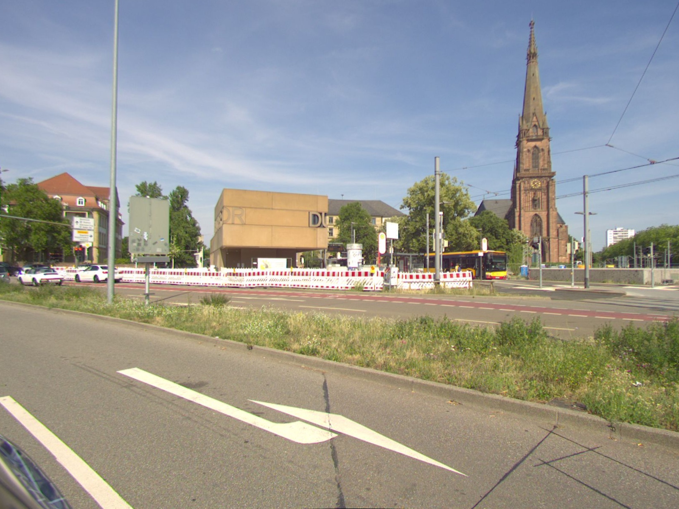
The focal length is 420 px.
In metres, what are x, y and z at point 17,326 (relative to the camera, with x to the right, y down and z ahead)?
(-7.60, 1.67, 10.37)

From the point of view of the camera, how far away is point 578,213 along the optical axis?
26.4 meters

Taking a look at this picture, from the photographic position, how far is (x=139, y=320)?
996cm

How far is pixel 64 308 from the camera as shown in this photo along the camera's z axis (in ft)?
42.8

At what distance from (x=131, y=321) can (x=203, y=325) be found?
7.86 feet

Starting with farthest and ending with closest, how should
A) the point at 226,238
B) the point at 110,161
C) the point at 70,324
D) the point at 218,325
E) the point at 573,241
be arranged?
the point at 226,238 → the point at 573,241 → the point at 110,161 → the point at 70,324 → the point at 218,325

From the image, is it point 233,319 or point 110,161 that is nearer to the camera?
point 233,319

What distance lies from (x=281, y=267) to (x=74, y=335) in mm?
28579

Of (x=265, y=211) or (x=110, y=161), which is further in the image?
(x=265, y=211)

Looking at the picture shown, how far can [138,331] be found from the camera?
9.30 metres

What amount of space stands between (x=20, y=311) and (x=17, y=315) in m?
1.54

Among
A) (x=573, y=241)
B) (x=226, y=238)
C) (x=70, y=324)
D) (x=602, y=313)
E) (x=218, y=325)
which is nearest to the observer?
(x=218, y=325)

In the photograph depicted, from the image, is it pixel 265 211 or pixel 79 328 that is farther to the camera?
pixel 265 211

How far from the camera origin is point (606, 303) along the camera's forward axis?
56.2 feet

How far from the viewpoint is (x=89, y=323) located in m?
10.8

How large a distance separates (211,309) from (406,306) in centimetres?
670

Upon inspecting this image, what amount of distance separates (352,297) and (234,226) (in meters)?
19.2

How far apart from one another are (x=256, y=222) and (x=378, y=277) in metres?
18.1

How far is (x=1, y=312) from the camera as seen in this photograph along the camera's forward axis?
14.1 m

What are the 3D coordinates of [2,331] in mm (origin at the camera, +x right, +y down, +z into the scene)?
(-7440, 1661, 9699)

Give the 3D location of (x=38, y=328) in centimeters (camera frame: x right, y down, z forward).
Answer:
(-697, 166, 1017)

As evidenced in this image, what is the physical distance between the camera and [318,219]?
38168 mm

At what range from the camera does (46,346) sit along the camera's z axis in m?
7.75
